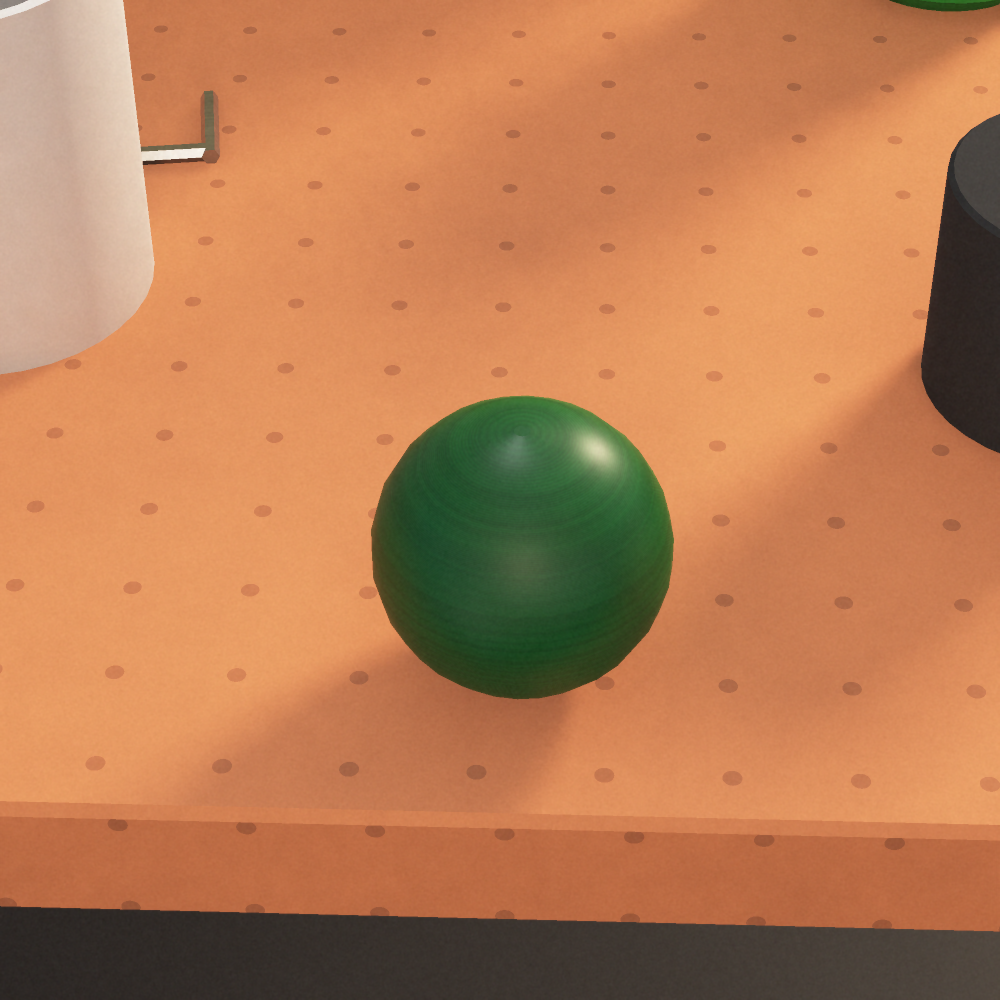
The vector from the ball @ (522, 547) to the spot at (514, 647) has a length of 1.9 centimetres.
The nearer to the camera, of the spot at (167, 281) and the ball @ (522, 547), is the ball @ (522, 547).
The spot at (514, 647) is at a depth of 44.6 centimetres.
